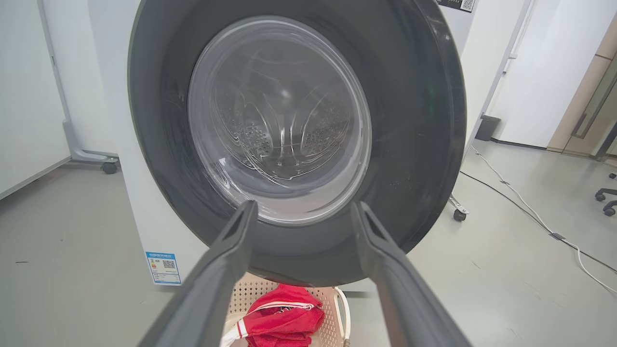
the spot at (109, 148) observed depth (centimetres) = 95.8
lens-to-spot at (117, 178) distance (centimetres) = 88.8
the spot at (508, 18) depth value (centimetres) = 83.0
camera-nearest of the spot at (82, 285) and the spot at (80, 132) = spot at (82, 285)
